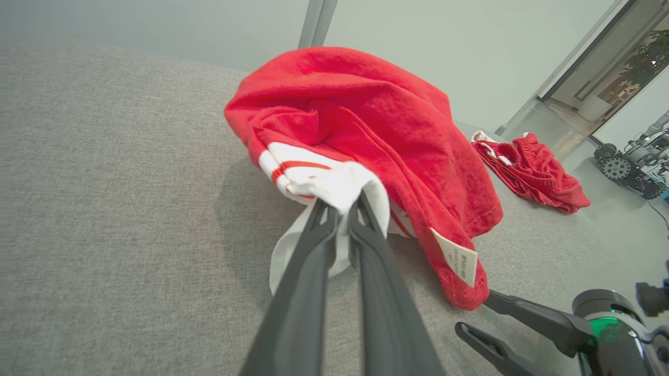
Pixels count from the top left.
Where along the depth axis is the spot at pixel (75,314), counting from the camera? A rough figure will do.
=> 11 centimetres or so.
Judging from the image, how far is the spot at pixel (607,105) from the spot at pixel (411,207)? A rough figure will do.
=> My estimate is 514 centimetres.
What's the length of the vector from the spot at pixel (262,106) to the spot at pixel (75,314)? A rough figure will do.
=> My estimate is 13 centimetres.
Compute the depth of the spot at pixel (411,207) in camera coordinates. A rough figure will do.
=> It's roughly 15 centimetres from the lens.
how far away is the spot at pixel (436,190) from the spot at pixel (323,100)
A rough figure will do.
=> 9 centimetres
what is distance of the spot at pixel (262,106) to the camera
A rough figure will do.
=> Looks like 14 centimetres.
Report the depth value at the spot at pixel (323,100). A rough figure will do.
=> 15 centimetres from the camera.
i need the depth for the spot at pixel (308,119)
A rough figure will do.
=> It's roughly 15 centimetres from the lens.
